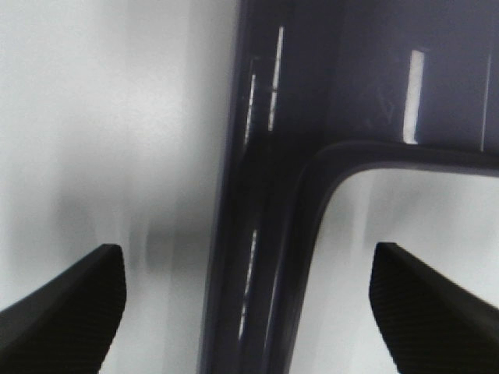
* **the dustpan handle near (258, 234) lateral displacement:** right 0.005 metres
* **the dustpan handle near (258, 234) depth value:** 0.154 metres
